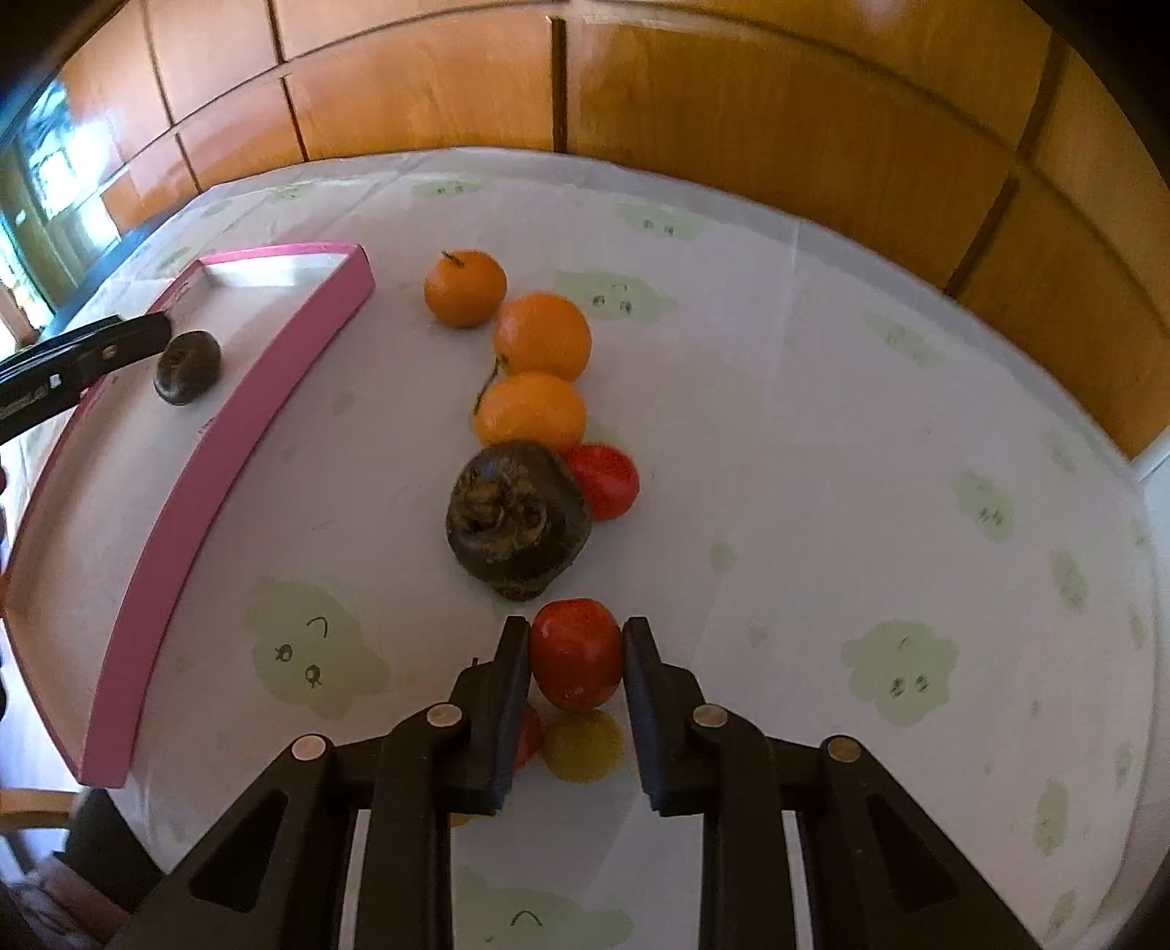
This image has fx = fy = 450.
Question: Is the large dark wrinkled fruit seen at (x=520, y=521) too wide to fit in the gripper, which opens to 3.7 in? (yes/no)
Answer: No.

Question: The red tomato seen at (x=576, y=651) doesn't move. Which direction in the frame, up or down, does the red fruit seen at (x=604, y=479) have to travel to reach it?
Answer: Down.

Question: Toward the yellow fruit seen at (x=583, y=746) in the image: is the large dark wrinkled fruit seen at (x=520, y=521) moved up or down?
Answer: Down.

